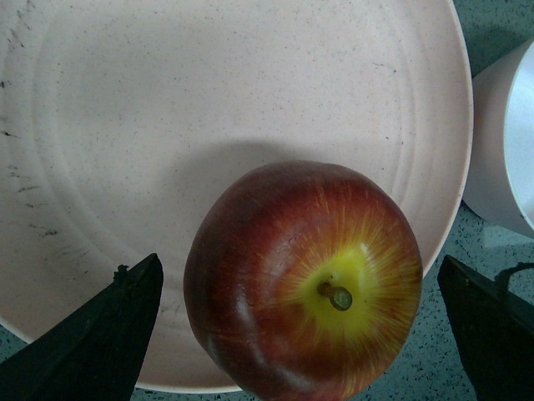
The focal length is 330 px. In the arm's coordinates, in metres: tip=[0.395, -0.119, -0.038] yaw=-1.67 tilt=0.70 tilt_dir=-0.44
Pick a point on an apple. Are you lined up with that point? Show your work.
Apple: at (303, 275)
Spot straight below the gripper: (300, 265)
Gap right in the picture ≈ -0.005 m
Gap up in the picture ≈ -0.001 m
Picture right, in the arm's axes = (cos(yaw), sin(yaw)) = (cos(-1.67), sin(-1.67)) = (-0.099, -0.995)
Picture up, in the arm's axes = (-sin(yaw), cos(yaw)) = (0.995, -0.099)
Move = gap right × picture right + gap up × picture up = -0.005 × (-0.099, -0.995) + (-0.001) × (0.995, -0.099) = (-0.001, 0.005) m
Goal = tip + move = (0.395, -0.119) + (-0.001, 0.005) = (0.394, -0.114) m
Distance to move = √((-0.001)² + 0.005²) = 0.005 m
Lined up (within 0.02 m)? 0.005 < 0.02, so yes
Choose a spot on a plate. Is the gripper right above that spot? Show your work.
Plate: at (142, 104)
Spot straight below the gripper: (300, 265)
Gap right in the picture ≈ -0.053 m
Gap up in the picture ≈ 0.064 m
Picture right, in the arm's axes = (cos(yaw), sin(yaw)) = (cos(-1.67), sin(-1.67)) = (-0.099, -0.995)
Picture up, in the arm's axes = (-sin(yaw), cos(yaw)) = (0.995, -0.099)
Move = gap right × picture right + gap up × picture up = -0.053 × (-0.099, -0.995) + 0.064 × (0.995, -0.099) = (0.069, 0.046) m
Goal = tip + move = (0.395, -0.119) + (0.069, 0.046) = (0.464, -0.073) m
Distance to move = √(0.069² + 0.046²) = 0.083 m
Lined up (within 0.02 m)? 0.083 ≥ 0.02, so no
